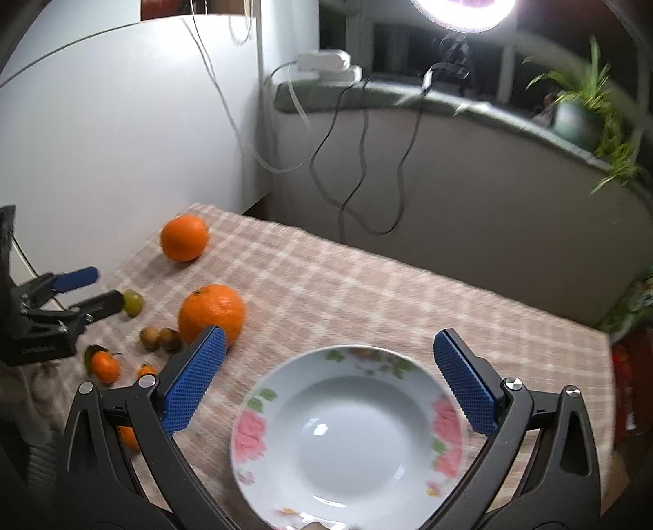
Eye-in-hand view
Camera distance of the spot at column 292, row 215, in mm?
737 millimetres
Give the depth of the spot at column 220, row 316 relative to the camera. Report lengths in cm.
21.7 centimetres
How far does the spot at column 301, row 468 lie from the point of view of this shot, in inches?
6.1 inches
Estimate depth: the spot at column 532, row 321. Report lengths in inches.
10.0 inches
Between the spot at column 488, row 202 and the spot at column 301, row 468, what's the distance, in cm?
57.2 centimetres
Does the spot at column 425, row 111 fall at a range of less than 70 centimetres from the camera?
yes
